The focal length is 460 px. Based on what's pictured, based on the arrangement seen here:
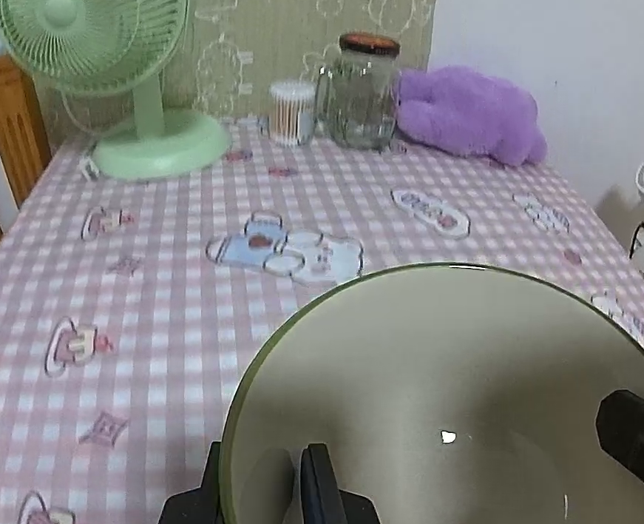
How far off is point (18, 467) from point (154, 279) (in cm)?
18.4

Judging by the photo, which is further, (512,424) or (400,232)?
(400,232)

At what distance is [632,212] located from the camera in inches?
32.04

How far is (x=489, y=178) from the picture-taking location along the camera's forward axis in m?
0.553

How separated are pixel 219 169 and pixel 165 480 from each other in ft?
1.164

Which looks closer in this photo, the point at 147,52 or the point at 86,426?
the point at 86,426

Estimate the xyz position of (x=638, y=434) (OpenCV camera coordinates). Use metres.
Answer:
(0.091, 0.043, 0.098)

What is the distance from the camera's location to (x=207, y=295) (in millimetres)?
343

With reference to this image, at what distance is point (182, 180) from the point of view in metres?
0.472

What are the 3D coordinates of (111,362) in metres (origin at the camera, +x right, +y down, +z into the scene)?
(-0.145, 0.067, 0.284)

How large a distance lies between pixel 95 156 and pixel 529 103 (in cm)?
58.1

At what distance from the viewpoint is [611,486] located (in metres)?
0.109

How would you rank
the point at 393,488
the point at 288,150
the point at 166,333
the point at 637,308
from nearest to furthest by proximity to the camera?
the point at 393,488
the point at 166,333
the point at 637,308
the point at 288,150

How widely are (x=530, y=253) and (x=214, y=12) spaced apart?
47.4 cm

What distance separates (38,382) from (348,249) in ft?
0.905

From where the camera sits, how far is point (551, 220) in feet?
1.640

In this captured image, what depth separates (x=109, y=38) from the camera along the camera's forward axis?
0.333 metres

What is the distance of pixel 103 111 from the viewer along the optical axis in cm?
57.7

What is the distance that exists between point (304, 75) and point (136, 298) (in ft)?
1.345

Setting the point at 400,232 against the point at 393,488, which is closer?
the point at 393,488

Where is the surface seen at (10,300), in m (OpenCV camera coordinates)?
(-0.260, 0.023, 0.316)

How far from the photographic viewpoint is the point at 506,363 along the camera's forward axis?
0.467ft

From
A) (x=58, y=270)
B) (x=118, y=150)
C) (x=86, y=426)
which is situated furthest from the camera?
(x=118, y=150)
